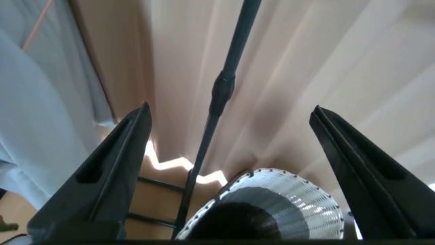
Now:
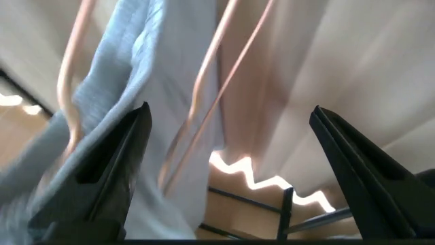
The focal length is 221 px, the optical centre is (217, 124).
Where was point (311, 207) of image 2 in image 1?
[212, 185]
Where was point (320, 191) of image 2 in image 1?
[220, 171]
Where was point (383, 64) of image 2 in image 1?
[222, 25]
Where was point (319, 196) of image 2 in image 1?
[219, 175]
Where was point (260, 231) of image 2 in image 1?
[162, 209]
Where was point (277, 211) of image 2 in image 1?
[180, 191]
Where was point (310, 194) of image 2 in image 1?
[211, 173]
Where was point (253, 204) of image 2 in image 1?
[157, 185]
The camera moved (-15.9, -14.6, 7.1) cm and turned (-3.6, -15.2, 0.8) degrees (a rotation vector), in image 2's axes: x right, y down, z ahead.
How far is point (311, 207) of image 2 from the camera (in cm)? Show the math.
Same point in image 1: (212, 185)
Lens distortion: small
Corrected for the turn = (212, 185) rotated by (3.6, 15.2, -0.8) degrees = (272, 171)
Parallax in x = 272 - 311 = -39 px
Pixels from centre = 272 - 217 = 55 px
Depth = (focal length × move right - pixels from centre × move ahead) / parallax = (221 × (-15.9) - 55 × 7.1) / (-39) = (-3513.9 - 390.5) / (-39) = -3904.4 / (-39) = 100.1 cm
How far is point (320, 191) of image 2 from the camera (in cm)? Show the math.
Same point in image 1: (220, 171)
Lens distortion: small
Corrected for the turn = (220, 171) rotated by (3.6, 15.2, -0.8) degrees = (280, 158)
Parallax in x = 280 - 320 = -40 px
Pixels from centre = 280 - 217 = 63 px
Depth = (focal length × move right - pixels from centre × move ahead) / parallax = (221 × (-15.9) - 63 × 7.1) / (-40) = (-3513.9 - 447.3) / (-40) = -3961.2 / (-40) = 99.0 cm
